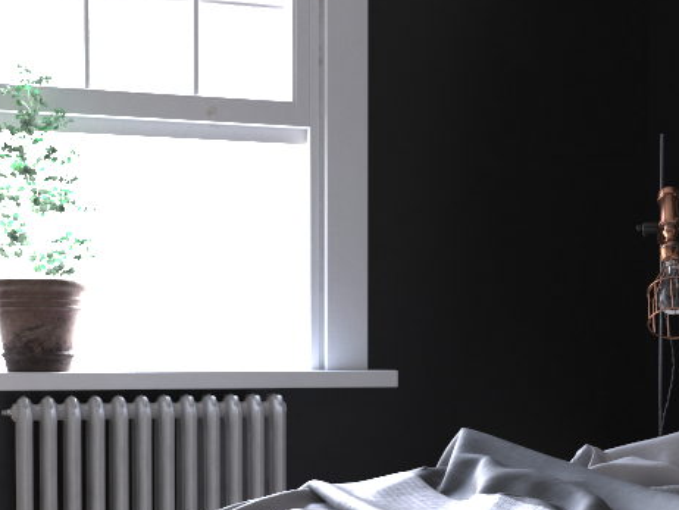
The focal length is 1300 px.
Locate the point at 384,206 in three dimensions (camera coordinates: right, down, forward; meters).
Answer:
(0.19, -0.20, 5.58)

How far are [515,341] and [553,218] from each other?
58 cm

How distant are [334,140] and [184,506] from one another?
160 centimetres

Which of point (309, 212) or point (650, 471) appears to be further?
point (309, 212)

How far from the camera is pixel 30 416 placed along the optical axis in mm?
4691

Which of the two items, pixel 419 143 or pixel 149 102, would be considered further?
pixel 419 143

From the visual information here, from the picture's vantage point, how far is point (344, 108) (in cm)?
541

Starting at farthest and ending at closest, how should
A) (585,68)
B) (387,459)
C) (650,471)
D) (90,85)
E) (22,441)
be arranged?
1. (585,68)
2. (387,459)
3. (90,85)
4. (22,441)
5. (650,471)

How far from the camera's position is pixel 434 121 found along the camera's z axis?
5.68 meters

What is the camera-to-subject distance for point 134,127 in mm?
5215

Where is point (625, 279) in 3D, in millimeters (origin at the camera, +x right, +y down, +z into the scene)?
(1294, 116, 5921)

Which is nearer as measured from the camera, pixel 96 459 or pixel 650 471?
pixel 650 471

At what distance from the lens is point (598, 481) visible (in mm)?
2417

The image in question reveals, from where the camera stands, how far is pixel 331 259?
5.35 meters

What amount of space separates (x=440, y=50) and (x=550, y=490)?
3649 mm

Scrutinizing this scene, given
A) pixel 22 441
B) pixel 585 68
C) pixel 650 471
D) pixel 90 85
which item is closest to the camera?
pixel 650 471

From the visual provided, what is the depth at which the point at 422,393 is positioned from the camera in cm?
558

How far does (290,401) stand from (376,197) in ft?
3.09

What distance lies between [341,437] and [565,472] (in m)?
3.00

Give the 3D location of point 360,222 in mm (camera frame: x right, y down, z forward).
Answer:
(88, -129, 5396)

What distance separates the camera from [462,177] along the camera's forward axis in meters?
5.70

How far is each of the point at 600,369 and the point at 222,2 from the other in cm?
230

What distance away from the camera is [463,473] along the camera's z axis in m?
2.56
